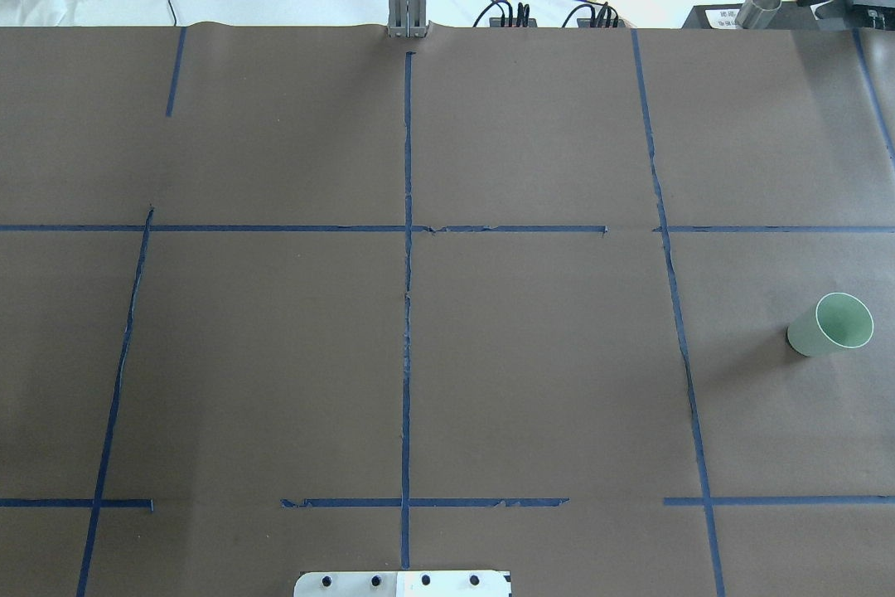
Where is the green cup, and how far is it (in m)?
(839, 319), 0.806 m
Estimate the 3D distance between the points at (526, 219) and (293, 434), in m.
0.47
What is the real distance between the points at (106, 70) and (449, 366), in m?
0.78
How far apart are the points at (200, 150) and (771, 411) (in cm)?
94.2
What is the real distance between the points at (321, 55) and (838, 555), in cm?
107.1
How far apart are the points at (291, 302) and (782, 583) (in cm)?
74.8
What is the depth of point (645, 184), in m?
0.93
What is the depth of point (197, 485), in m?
0.76
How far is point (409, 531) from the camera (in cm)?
74.3
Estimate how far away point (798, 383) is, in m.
0.82
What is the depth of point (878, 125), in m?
0.98
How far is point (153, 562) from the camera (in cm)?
72.8
